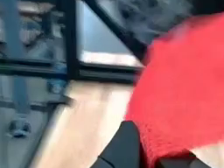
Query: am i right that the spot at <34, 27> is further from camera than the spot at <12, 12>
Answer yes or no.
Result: Yes
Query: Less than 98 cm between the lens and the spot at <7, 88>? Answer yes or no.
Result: No
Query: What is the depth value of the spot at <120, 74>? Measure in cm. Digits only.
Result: 72.6
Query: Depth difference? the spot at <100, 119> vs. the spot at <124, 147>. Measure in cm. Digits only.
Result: 49.8
